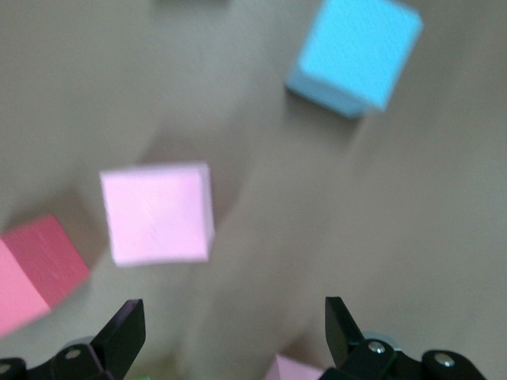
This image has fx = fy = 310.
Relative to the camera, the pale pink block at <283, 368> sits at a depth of 0.278 m.
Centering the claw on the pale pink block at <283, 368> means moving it 0.038 m to the right and 0.115 m down.
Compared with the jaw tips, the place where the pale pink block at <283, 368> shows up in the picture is lower.
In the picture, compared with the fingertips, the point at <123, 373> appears lower.
